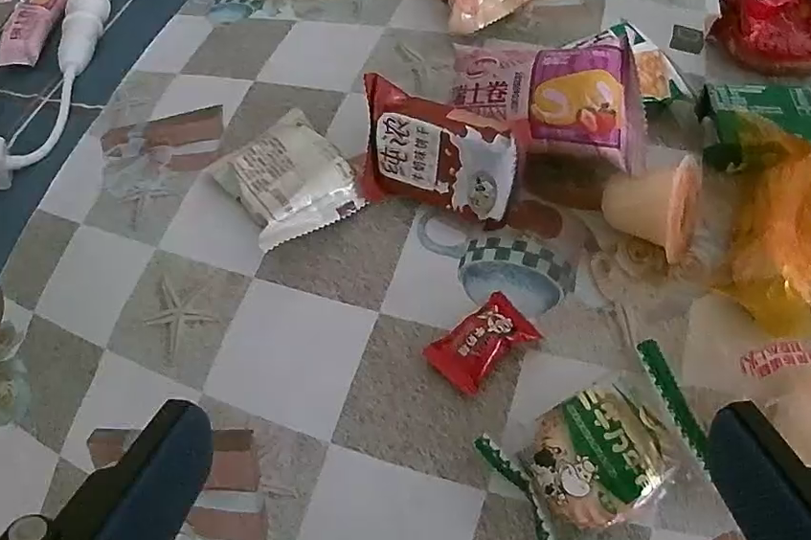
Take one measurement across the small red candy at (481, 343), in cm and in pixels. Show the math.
True span ≈ 4.0 cm
Endpoints: (444, 375), (519, 312)
Apparent span = √((519 − 444)² + (375 − 312)²) = 98 px
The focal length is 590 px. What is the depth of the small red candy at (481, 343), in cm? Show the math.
Distance from the camera = focal length × true span ÷ apparent span = 590 × 4.0 ÷ 98 = 24.1 cm
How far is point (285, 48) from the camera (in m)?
0.361
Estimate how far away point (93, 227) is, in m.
0.301
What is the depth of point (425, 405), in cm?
23.5
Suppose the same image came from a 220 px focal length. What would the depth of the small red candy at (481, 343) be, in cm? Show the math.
Distance from the camera = focal length × true span ÷ apparent span = 220 × 4.0 ÷ 98 = 9.0 cm
